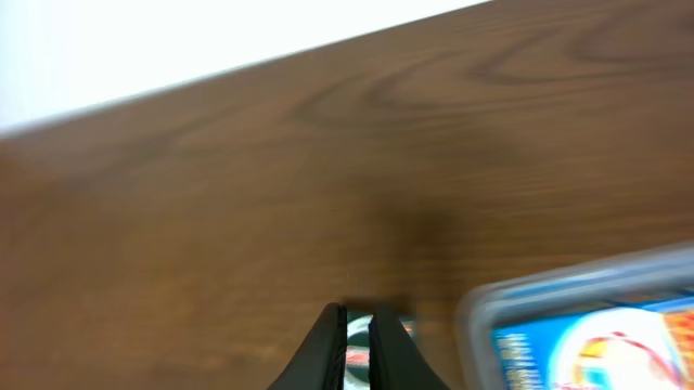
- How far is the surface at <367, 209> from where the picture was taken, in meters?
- about 0.32m
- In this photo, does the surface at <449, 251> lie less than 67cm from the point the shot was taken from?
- yes
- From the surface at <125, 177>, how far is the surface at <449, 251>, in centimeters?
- about 38cm
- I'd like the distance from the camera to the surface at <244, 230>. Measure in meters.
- about 0.34m
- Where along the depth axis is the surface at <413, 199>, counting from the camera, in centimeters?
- about 31cm
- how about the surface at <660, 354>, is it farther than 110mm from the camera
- yes
